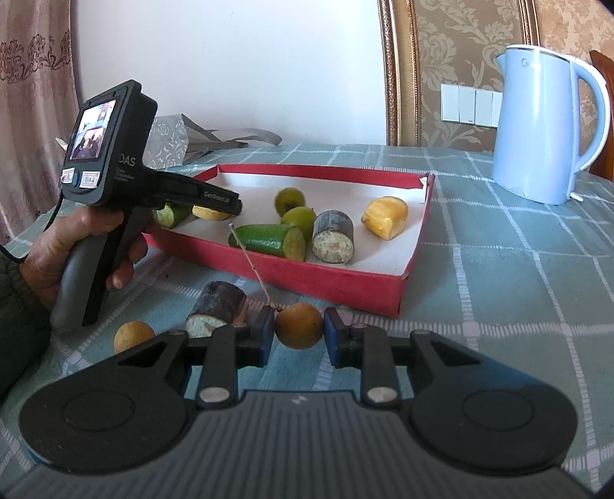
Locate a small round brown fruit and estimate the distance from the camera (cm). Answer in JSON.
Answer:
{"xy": [299, 325], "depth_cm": 12.4}

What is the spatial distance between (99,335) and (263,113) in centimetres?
74.9

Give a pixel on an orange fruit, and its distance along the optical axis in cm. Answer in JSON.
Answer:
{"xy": [133, 336], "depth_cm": 15.6}

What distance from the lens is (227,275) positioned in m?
0.239

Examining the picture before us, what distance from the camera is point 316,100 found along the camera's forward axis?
716mm

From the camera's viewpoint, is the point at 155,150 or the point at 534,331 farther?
the point at 155,150

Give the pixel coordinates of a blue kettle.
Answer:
[545,131]

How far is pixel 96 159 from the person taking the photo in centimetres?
15.1

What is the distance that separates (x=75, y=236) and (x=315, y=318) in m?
0.180

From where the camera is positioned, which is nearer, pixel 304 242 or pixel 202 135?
pixel 304 242

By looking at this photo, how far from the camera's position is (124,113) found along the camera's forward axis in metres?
0.147

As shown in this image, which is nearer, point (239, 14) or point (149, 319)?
point (149, 319)

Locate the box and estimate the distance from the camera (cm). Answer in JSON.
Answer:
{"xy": [345, 286], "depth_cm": 17.9}

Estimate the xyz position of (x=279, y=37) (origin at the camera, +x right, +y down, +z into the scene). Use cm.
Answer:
(-5.0, -56.5, 64.0)

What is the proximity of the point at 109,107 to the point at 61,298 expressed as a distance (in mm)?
152

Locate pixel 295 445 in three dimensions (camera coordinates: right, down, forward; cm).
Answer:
(0.0, 3.7, 4.3)

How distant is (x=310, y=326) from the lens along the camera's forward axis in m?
0.125

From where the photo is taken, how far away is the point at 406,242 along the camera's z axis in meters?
0.246

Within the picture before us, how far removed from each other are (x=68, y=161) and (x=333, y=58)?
691 mm

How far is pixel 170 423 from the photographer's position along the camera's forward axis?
4.4 centimetres

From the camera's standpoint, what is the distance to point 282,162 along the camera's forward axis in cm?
51.3
